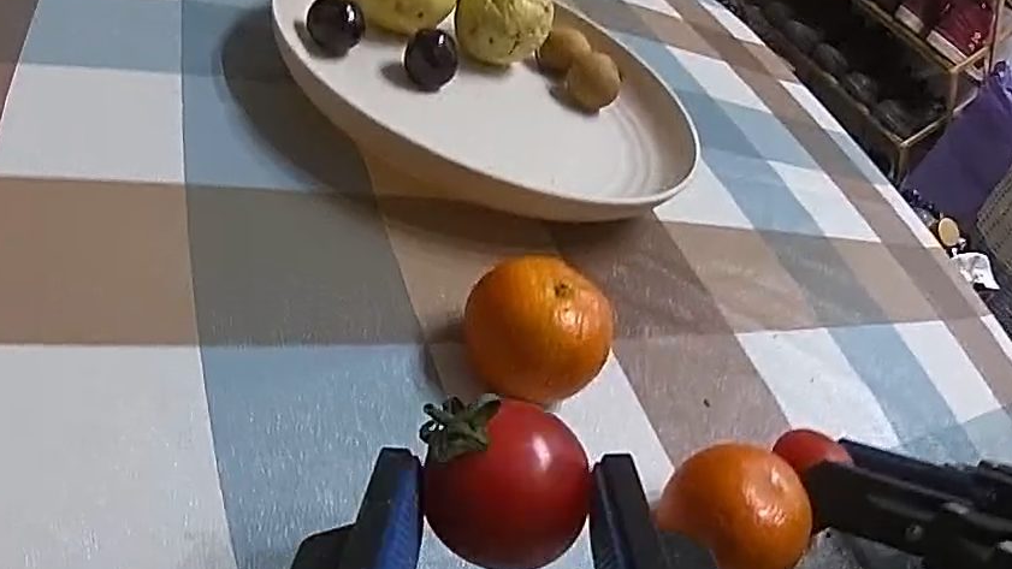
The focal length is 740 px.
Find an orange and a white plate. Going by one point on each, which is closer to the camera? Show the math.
Orange: pixel (534, 316), depth ≈ 22.2 cm
White plate: pixel (501, 143), depth ≈ 34.7 cm
Depths: 22.2 < 34.7
Closer: orange
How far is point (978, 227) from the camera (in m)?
1.249
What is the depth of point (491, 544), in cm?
11.9
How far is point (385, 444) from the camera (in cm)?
20.8
